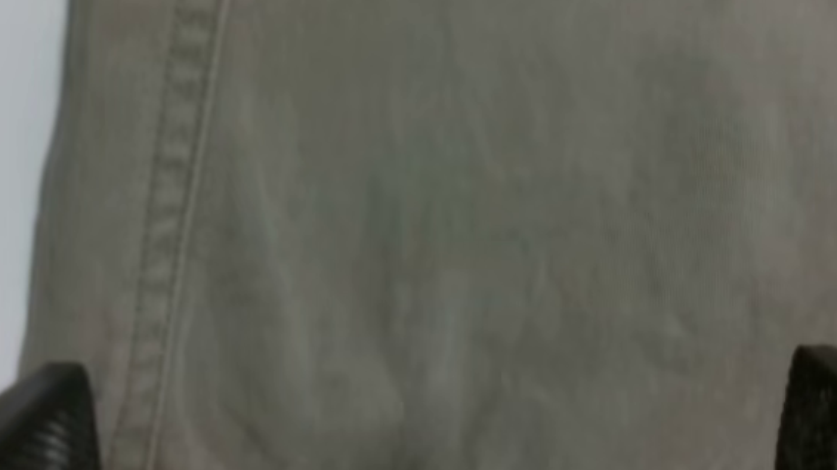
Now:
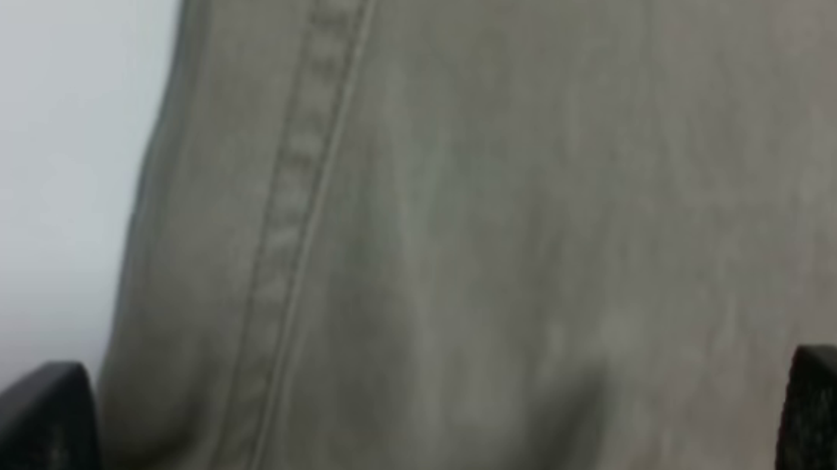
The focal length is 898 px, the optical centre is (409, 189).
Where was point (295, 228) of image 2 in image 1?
[173, 219]
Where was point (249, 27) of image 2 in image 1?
[121, 61]
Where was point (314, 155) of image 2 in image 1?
[184, 159]
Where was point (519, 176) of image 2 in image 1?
[356, 166]
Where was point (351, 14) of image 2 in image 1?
[203, 46]
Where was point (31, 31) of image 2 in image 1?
out of view
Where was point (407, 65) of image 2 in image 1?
[254, 83]
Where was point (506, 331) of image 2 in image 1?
[359, 292]
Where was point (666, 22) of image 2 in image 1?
[460, 37]
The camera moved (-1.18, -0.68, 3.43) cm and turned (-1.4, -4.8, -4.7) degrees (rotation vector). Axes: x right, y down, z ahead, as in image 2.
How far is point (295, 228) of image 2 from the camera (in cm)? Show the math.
Same point in image 1: (173, 219)
Lens distortion: small
Corrected for the turn = (173, 219) rotated by (1.4, 4.8, 4.7) degrees = (251, 181)
Disparity in y = 181 - 228 = -47 px
Pixels from centre = 181 - 189 = -8 px
Depth = (focal length * move down - pixels from centre * move ahead) / disparity = (898 * (-0.68) - (-8) * 3.43) / (-47) = (-610.64 - (-27.44)) / (-47) = -583.2 / (-47) = 12.4 cm
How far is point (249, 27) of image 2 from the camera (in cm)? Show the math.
Same point in image 1: (121, 61)
Lens distortion: small
Corrected for the turn = (121, 61) rotated by (1.4, 4.8, 4.7) degrees = (213, 22)
Disparity in x = 213 - 249 = -36 px
Pixels from centre = 213 - 409 = -196 px
Depth = (focal length * move right - pixels from centre * move ahead) / disparity = (898 * (-1.18) - (-196) * 3.43) / (-36) = (-1059.64 - (-672.28)) / (-36) = -387.36 / (-36) = 10.8 cm
